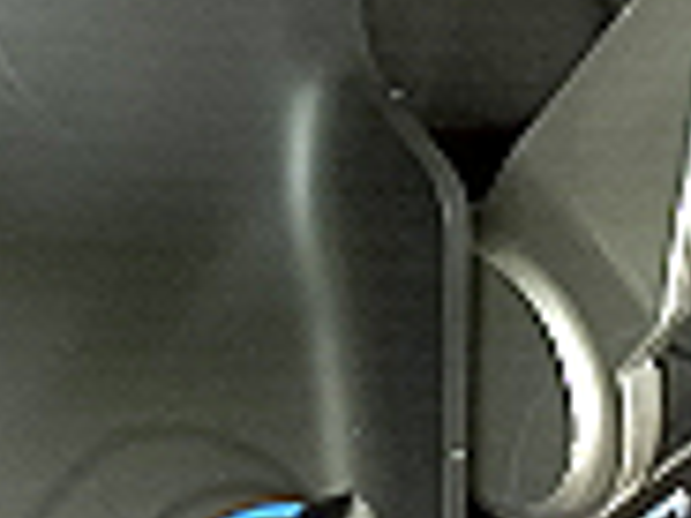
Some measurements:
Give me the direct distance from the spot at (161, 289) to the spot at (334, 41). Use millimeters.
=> Roughly 98 millimeters
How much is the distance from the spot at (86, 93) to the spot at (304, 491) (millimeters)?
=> Roughly 149 millimeters
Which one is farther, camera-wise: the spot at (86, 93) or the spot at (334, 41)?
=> The spot at (334, 41)
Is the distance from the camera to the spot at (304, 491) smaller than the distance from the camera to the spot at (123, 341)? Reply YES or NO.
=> NO
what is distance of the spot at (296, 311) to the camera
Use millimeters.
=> Roughly 234 millimeters
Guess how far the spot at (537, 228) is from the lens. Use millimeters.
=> Roughly 209 millimeters
